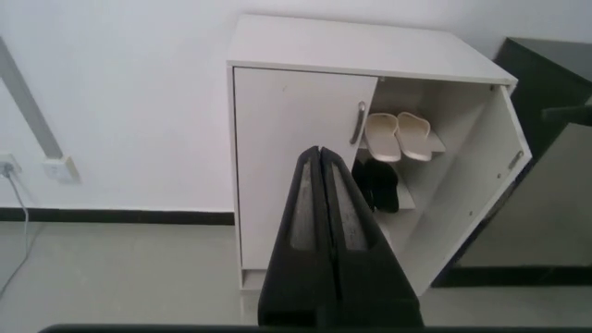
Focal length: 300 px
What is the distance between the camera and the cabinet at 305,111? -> ~44.5 cm.
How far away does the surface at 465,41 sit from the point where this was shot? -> ~62.3 cm.
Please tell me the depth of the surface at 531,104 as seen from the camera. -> ~55.5 cm.
